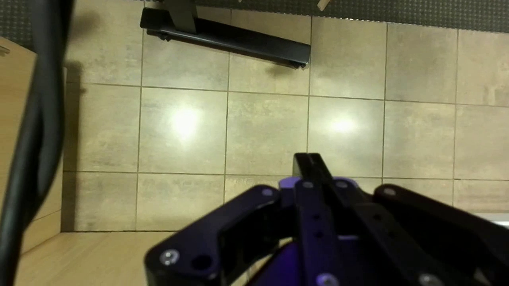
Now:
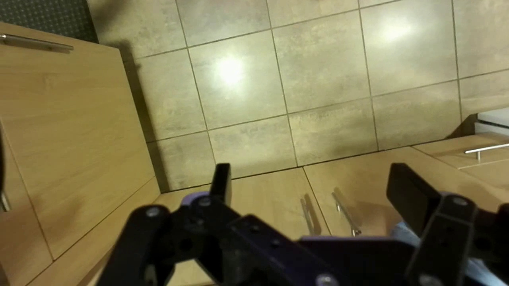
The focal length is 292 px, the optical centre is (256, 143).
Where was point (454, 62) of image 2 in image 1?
[381, 162]
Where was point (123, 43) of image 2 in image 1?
[74, 65]
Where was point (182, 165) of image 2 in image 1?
[98, 205]
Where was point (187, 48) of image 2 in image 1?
[140, 87]
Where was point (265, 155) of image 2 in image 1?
[192, 212]
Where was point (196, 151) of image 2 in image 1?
[118, 192]
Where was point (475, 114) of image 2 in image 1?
hidden
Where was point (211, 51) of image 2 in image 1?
[165, 96]
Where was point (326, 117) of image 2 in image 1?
hidden
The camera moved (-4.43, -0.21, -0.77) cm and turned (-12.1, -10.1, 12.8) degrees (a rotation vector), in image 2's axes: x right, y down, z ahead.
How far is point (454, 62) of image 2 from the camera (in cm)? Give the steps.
In image 1: (381, 162)
Lens distortion: small
With the camera's turn undone = (381, 162) rotated by (12.1, 10.1, -12.8) degrees = (445, 61)
Shift in x = 445 - 454 = -9 px, too small to triangulate
Depth by eye ~ 116.5 cm
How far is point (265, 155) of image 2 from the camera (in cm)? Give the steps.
In image 1: (192, 212)
Lens distortion: small
With the camera's turn undone = (192, 212) rotated by (12.1, 10.1, -12.8) degrees = (255, 155)
Shift in x = 255 - 265 = -10 px
Pixels from centre = 255 - 256 = -1 px
Depth = (focal length * move right - pixels from centre * move ahead) / shift = (292 * (-4.43) - (-1) * (-0.77)) / (-10) = (-1293.56 - 0.77) / (-10) = -1294.33 / (-10) = 129.4 cm
